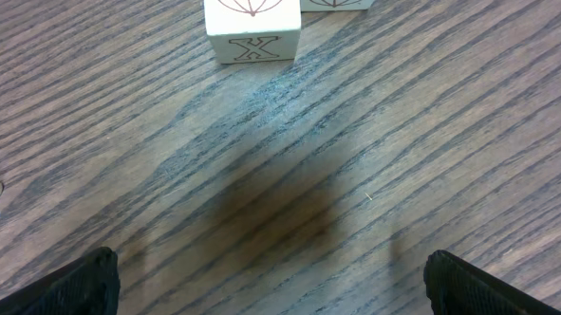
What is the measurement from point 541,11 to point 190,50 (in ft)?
0.482

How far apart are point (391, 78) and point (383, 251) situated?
0.070 meters

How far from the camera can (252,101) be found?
0.123 meters

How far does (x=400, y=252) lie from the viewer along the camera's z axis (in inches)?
4.85

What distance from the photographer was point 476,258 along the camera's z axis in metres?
0.124

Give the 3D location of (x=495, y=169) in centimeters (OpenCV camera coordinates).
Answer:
(8.8, 0.5, 12.5)

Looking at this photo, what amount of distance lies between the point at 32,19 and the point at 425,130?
6.47 inches

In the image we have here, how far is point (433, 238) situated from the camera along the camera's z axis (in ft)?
0.406

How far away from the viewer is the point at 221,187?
0.122 m

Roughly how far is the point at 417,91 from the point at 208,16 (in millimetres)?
86

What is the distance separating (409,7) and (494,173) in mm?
76

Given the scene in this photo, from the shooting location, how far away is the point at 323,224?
0.401ft

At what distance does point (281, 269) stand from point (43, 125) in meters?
0.110

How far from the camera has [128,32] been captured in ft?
0.400

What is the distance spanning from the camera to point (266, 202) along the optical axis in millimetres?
122

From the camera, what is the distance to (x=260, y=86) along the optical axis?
0.123m

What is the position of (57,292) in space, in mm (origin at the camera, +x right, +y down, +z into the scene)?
(-49, 30, 68)

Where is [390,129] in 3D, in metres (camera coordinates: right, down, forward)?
(0.044, -0.011, 0.124)
